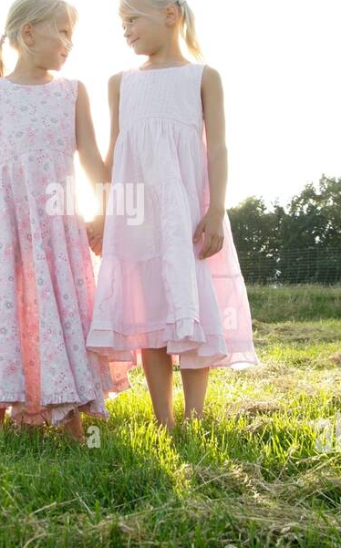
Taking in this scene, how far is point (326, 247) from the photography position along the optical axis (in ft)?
92.7

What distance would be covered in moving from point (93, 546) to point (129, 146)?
2059 mm

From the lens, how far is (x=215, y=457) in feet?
9.26

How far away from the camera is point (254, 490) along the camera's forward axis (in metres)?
2.48

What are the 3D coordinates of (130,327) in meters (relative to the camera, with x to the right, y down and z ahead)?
(-0.18, 0.24, 3.48)

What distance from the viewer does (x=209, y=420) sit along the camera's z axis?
3542mm

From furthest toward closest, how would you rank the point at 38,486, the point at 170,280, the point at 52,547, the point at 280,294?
the point at 280,294, the point at 170,280, the point at 38,486, the point at 52,547

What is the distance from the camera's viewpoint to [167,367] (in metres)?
3.51

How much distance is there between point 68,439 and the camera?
3268 millimetres

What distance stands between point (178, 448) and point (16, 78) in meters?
1.86

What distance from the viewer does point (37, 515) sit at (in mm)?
2251

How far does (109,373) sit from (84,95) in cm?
134

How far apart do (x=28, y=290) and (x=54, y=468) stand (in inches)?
43.0

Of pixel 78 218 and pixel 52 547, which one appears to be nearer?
pixel 52 547

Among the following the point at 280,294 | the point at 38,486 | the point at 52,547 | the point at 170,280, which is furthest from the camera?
the point at 280,294

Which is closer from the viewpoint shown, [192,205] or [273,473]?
[273,473]

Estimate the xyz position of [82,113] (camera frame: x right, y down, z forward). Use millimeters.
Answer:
(-425, -775, 3663)

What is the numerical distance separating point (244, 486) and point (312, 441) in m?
0.65

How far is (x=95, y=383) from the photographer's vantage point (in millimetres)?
3463

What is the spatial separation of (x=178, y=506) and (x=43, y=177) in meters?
1.79

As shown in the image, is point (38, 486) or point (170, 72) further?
point (170, 72)

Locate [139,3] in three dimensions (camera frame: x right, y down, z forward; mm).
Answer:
(-147, -1266, 3553)

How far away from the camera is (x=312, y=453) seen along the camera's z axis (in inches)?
116
